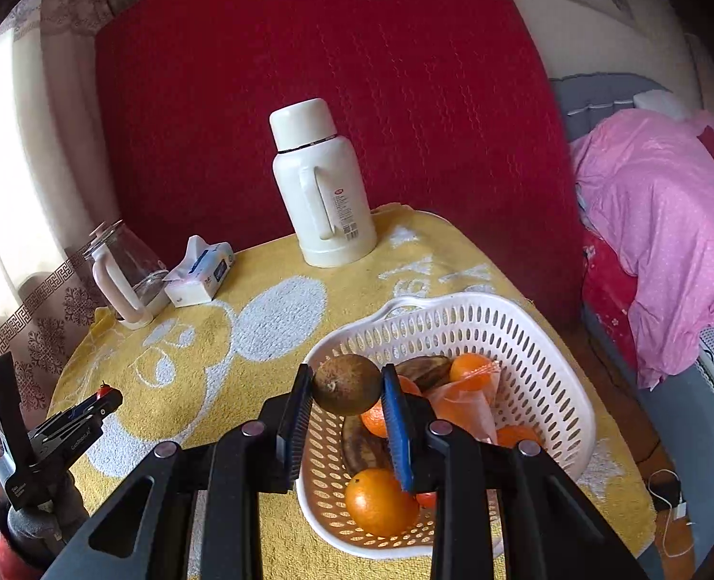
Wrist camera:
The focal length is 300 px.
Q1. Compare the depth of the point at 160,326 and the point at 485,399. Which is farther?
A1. point at 160,326

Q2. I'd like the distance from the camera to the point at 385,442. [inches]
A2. 6.7

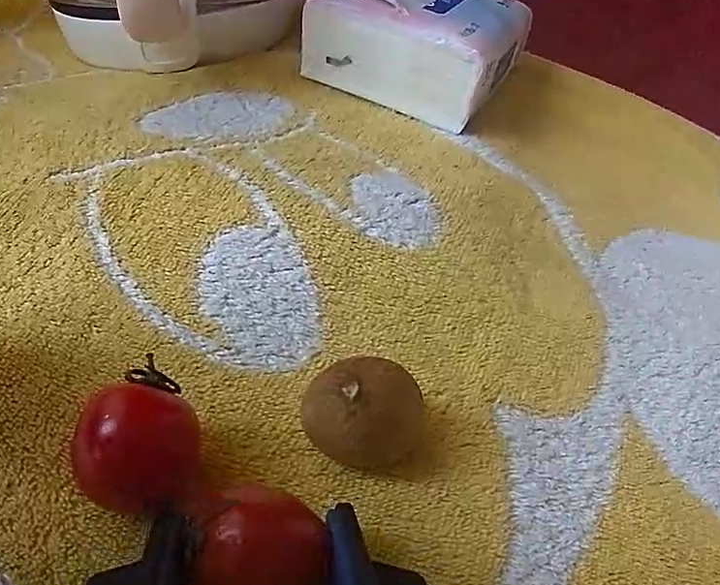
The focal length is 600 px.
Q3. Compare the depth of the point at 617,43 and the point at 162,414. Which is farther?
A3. point at 617,43

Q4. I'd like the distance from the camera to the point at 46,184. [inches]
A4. 7.7

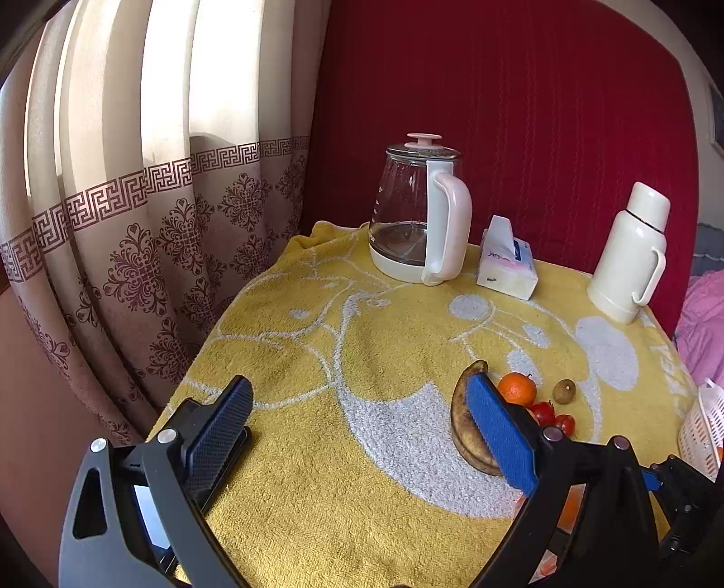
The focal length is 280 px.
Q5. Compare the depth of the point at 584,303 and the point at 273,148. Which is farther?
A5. point at 273,148

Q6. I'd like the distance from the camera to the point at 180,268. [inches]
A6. 17.5

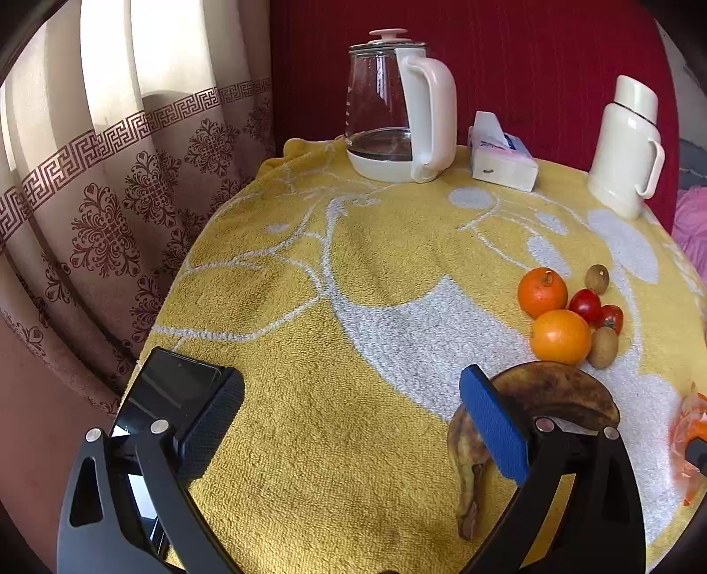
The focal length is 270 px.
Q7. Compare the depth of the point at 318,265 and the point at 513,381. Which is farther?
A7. point at 318,265

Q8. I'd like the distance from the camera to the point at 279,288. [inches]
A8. 8.1

